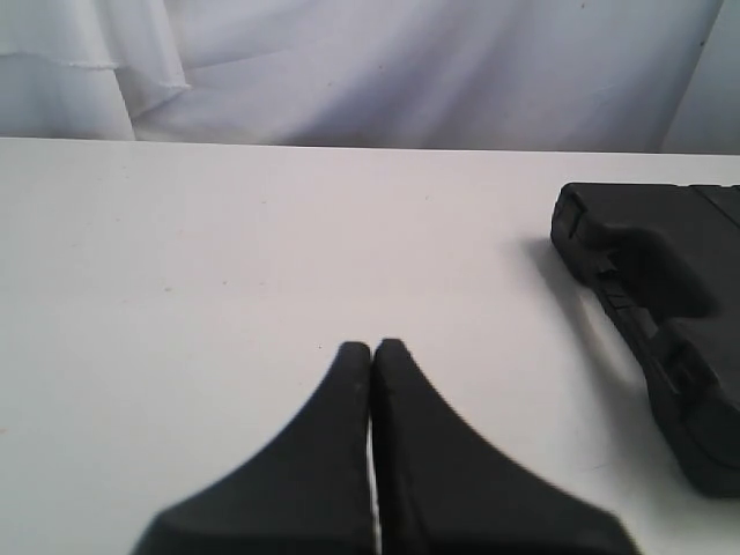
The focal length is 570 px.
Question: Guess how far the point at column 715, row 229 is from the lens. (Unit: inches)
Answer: 16.5

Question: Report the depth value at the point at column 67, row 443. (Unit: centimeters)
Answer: 32.7

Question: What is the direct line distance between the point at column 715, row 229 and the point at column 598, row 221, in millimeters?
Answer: 81

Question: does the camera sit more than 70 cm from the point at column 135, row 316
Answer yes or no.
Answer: no

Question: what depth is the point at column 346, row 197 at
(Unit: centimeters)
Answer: 58.7

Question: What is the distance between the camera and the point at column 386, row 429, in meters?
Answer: 0.088

